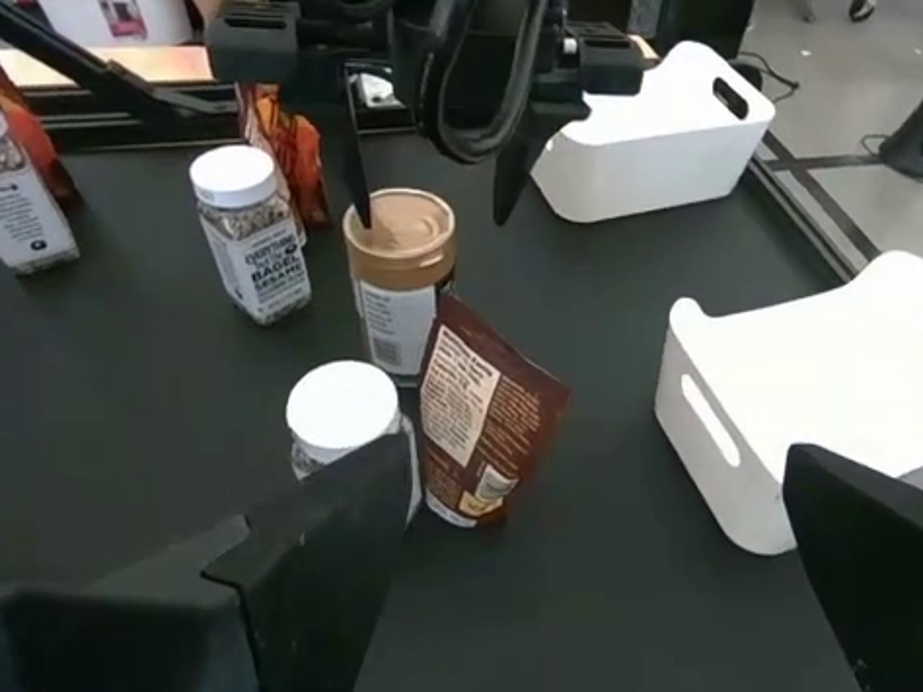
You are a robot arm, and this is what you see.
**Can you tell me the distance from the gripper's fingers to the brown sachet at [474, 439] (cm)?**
20.3

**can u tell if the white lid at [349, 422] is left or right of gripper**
left

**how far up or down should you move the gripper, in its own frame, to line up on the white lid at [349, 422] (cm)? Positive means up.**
-6.1

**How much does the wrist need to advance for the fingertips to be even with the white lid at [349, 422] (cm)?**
13.6

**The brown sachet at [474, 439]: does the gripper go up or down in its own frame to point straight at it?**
down

